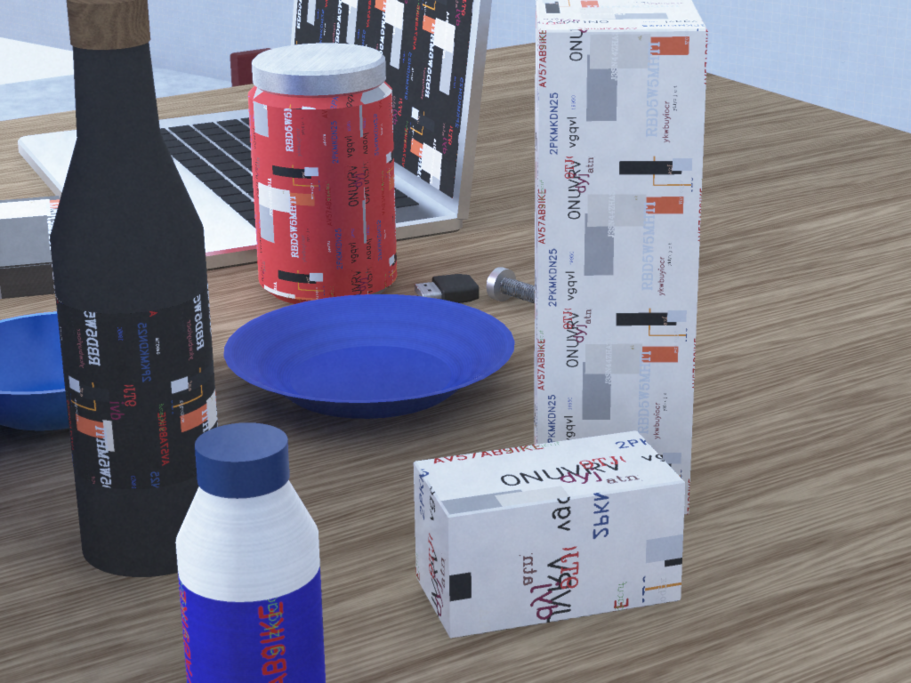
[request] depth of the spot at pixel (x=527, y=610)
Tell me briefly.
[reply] Depth: 67.7 centimeters.
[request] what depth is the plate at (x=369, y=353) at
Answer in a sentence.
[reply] The depth is 93.2 centimeters.
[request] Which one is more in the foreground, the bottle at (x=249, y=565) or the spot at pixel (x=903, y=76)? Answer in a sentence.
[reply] The bottle at (x=249, y=565) is closer.
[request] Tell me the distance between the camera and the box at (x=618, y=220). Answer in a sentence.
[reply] It's roughly 71.5 centimeters from the lens.
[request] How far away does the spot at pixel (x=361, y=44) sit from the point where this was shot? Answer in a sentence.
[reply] The spot at pixel (x=361, y=44) sits about 125.5 centimeters away.
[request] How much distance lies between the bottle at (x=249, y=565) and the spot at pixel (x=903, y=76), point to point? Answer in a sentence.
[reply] My estimate is 369.2 centimeters.
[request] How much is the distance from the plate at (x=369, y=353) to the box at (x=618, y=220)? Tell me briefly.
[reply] Around 24.9 centimeters.
